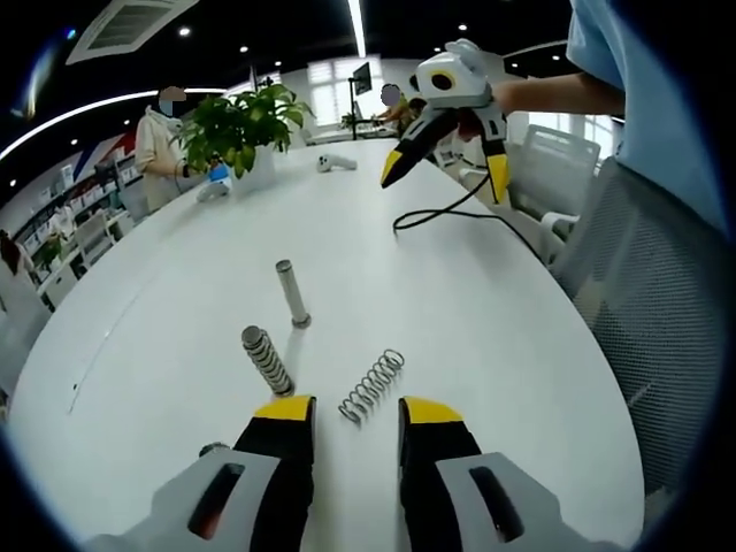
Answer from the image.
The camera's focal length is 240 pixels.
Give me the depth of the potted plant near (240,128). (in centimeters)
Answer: 45.7cm
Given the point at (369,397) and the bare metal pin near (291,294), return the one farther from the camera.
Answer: the bare metal pin near (291,294)
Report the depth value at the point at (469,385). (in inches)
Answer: 5.4in
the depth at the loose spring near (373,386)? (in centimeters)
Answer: 14.7cm
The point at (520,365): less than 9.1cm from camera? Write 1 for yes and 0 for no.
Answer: 0
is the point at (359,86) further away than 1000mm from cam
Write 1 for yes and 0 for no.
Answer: 1
